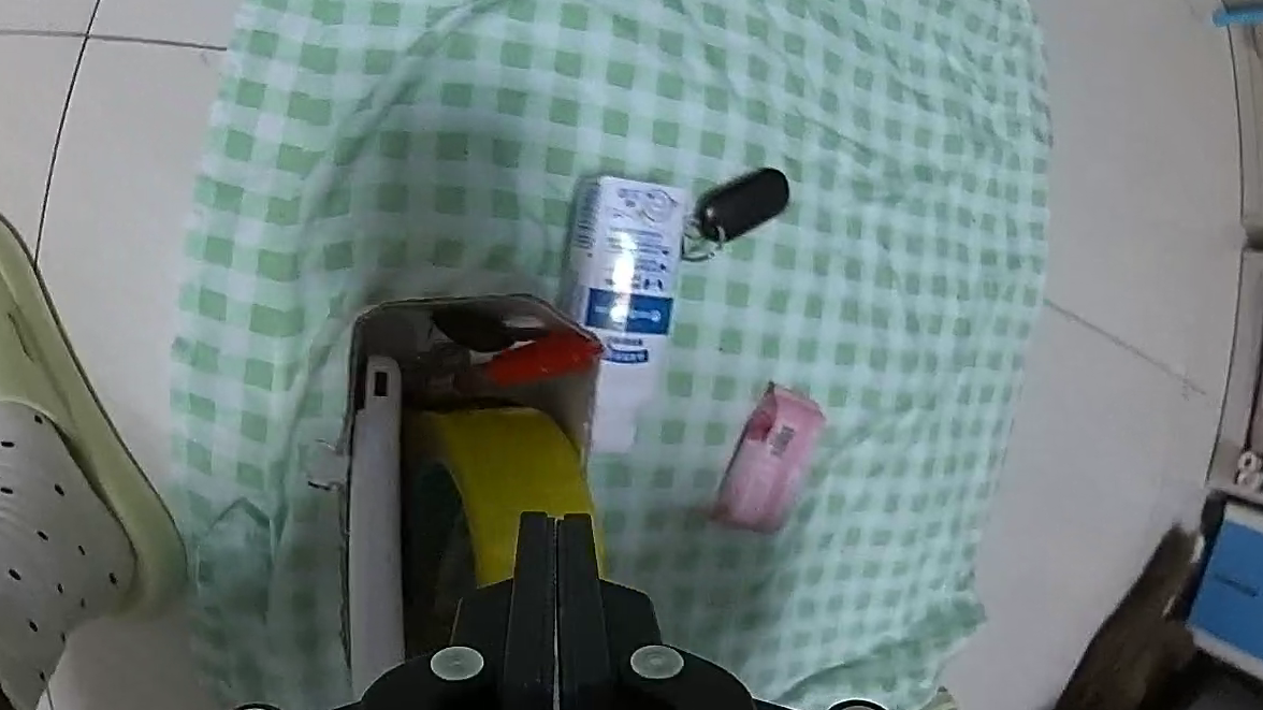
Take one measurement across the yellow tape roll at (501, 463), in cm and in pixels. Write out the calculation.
True size ≈ 4.6 cm
Opposite edges: (460, 499), (575, 448)
Apparent size = √((575 − 460)² + (499 − 448)²) = 126 px
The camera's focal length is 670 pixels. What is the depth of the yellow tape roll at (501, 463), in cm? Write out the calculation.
Depth = focal length × true size ÷ apparent size = 670 × 4.6 ÷ 126 = 24.5 cm
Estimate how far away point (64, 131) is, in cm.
26.7
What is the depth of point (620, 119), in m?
0.340
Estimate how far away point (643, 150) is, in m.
0.347
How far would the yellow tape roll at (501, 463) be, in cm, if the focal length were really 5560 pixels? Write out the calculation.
Depth = focal length × true size ÷ apparent size = 5560 × 4.6 ÷ 126 = 203.0 cm
